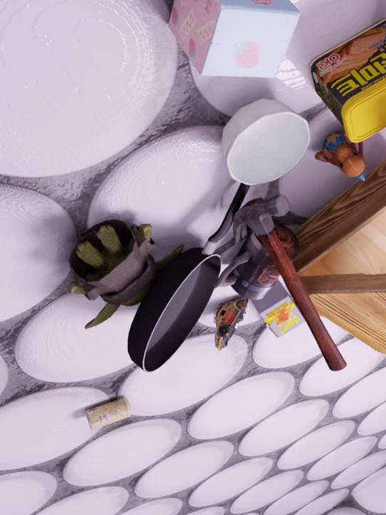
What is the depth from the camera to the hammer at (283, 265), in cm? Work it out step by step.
Opposite edges: (270, 196), (333, 370)
Actual size across the line of sight ≈ 27.0 cm
Size in pixels = √((333 − 270)² + (370 − 196)²) = 185 px
Focal length ≈ 660 px
Depth = focal length × actual size / size in pixels = 660 × 27.0 / 185 = 96.3 cm
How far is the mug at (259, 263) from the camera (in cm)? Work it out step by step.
Opposite edges: (284, 224), (238, 294)
Actual size across the line of sight ≈ 13.2 cm
Size in pixels = √((284 − 238)² + (294 − 224)²) = 84 px
Depth = focal length × actual size / size in pixels = 660 × 13.2 / 84 = 103.7 cm
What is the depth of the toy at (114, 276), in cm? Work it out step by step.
Opposite edges: (155, 242), (84, 327)
Actual size across the line of sight ≈ 15.1 cm
Size in pixels = √((155 − 84)² + (327 − 242)²) = 111 px
Depth = focal length × actual size / size in pixels = 660 × 15.1 / 111 = 89.8 cm
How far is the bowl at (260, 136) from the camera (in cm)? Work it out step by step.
Opposite edges: (221, 141), (309, 141)
Actual size across the line of sight ≈ 11.3 cm
Size in pixels = 309 − 221 = 88 px
Depth = focal length × actual size / size in pixels = 660 × 11.3 / 88 = 84.8 cm
